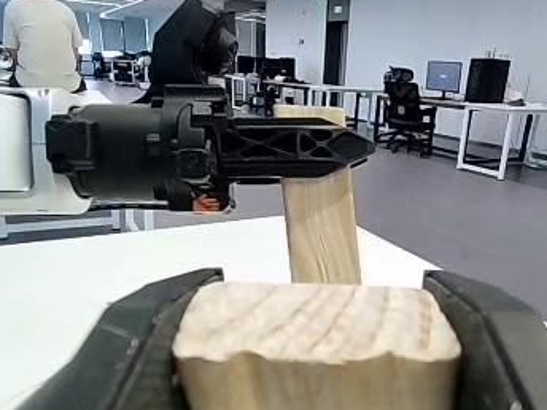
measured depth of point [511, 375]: 0.057m
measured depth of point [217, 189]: 0.253m
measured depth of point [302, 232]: 0.254m
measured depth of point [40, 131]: 0.254m
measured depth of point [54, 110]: 0.255m
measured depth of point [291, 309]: 0.077m
